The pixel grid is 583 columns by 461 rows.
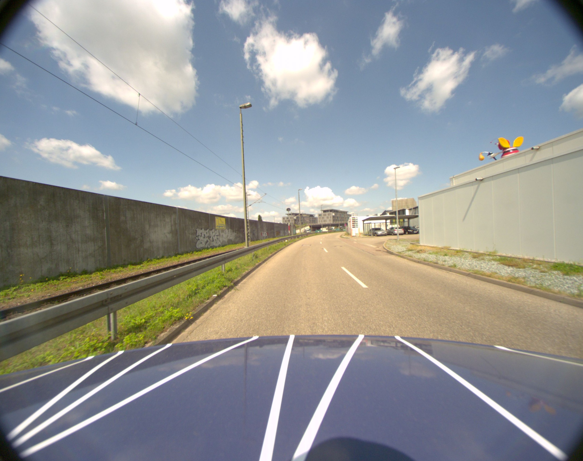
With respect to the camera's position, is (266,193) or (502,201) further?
(266,193)

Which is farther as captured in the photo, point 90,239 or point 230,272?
point 90,239

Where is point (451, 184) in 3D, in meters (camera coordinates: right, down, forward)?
(10.53, -3.22, 13.53)

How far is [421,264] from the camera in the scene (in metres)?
8.84

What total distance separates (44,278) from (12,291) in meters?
1.15

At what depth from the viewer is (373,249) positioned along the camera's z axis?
53.5 ft

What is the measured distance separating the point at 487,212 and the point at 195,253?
1966 cm

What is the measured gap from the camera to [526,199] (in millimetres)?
7037

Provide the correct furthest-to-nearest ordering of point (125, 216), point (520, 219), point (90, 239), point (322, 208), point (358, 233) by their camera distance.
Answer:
point (322, 208) > point (358, 233) > point (125, 216) > point (90, 239) > point (520, 219)

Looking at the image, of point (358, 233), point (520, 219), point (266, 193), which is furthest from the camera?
point (358, 233)

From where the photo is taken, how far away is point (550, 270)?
6020 mm

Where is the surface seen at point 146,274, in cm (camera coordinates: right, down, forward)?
(-708, 204, 995)

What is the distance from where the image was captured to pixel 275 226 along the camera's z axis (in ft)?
175

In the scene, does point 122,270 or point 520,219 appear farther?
point 122,270

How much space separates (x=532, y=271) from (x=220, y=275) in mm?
9748

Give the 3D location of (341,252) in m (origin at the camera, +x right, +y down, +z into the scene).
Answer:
(3.57, 1.41, 14.91)

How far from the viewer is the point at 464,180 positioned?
12447mm

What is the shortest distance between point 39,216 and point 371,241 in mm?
25565

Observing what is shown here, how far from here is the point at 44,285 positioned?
27.3 ft

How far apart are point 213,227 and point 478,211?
22.9 metres

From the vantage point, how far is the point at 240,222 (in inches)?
1274

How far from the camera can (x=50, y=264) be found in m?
8.61

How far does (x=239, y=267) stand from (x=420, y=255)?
9.29 m
